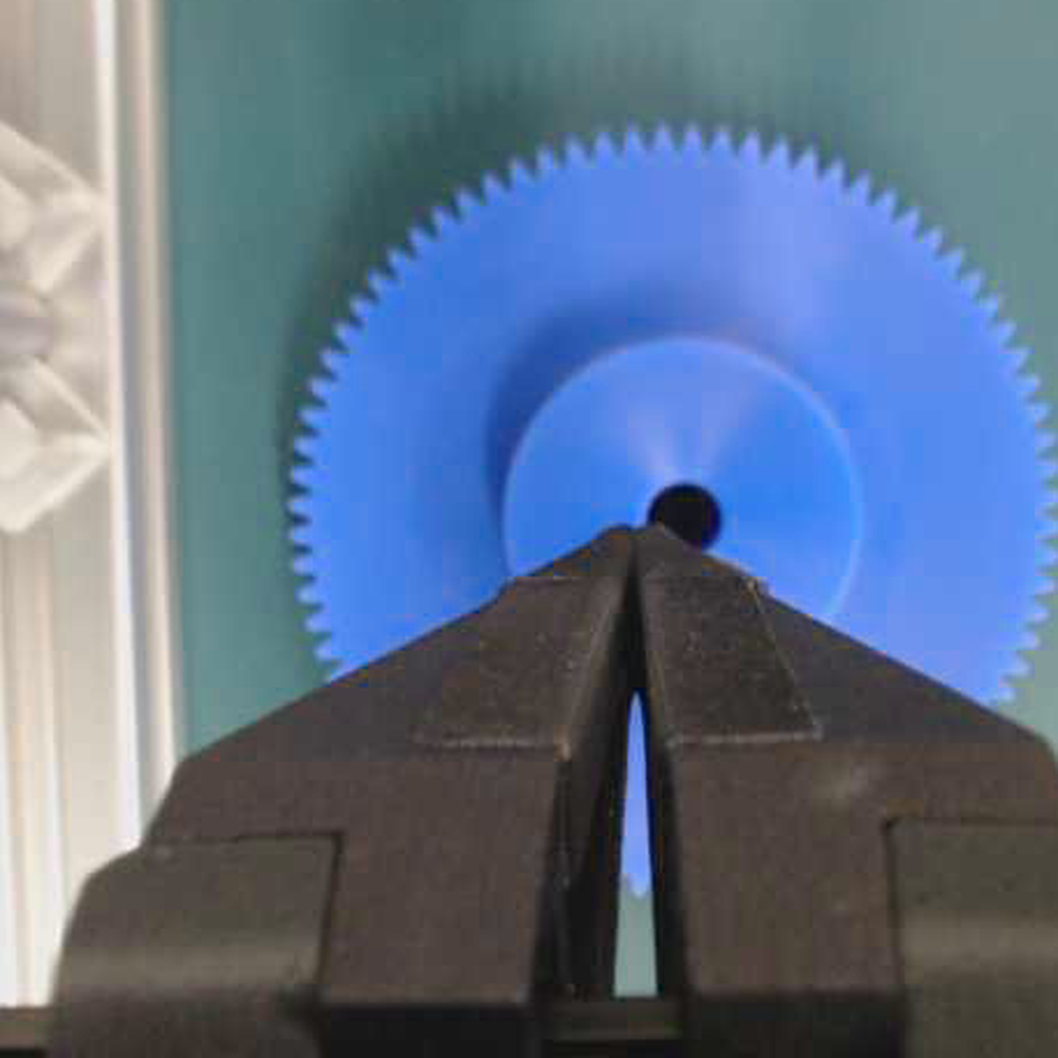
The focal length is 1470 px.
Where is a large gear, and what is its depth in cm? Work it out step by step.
Pixel: (885, 364)
Edges: (312, 394), (1043, 425)
Span in pixels = sqrt((1043 - 312)**2 + (425 - 394)**2) = 732 px
Physical span ~ 12.4 cm
Depth = focal length * physical span / span in pixels = 1470 * 12.4 / 732 = 24.9 cm
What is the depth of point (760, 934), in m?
0.086
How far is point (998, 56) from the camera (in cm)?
26.2
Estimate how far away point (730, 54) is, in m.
0.258
